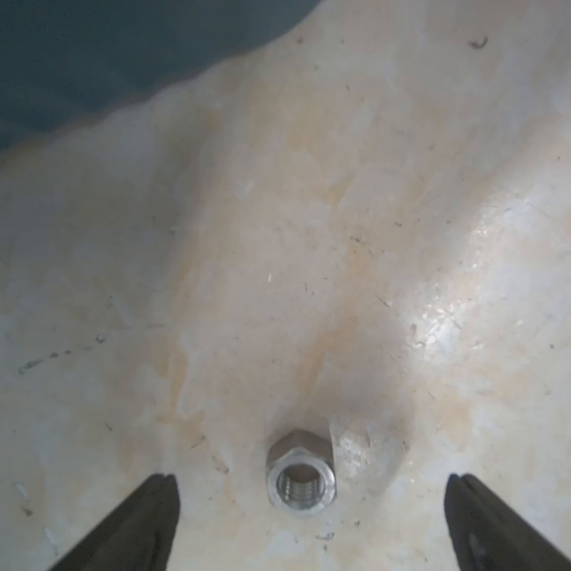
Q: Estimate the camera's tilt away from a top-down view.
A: 10 degrees
